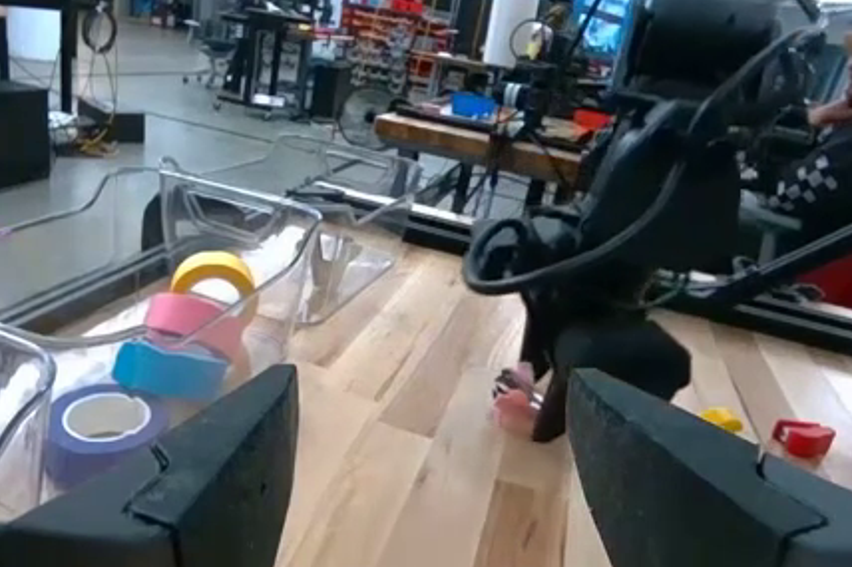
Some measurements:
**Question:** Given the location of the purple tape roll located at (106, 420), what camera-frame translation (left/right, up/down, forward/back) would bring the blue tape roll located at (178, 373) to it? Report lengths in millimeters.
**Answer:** left: 27 millimetres / down: 21 millimetres / back: 32 millimetres

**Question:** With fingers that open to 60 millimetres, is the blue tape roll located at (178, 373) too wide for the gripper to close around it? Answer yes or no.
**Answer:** no

